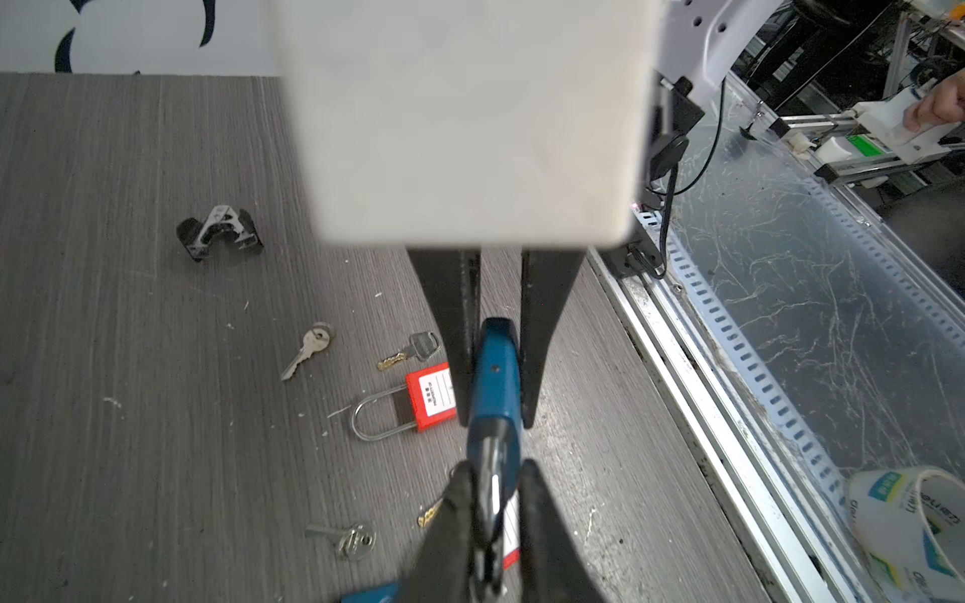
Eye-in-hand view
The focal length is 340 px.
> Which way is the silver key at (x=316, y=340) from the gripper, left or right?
The silver key at (x=316, y=340)? left.
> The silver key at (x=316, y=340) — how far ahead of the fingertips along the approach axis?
Estimated 15.9 cm.
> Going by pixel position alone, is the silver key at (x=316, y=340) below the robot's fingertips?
No.
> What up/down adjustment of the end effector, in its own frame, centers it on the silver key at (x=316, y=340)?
Go 6.5 cm down.
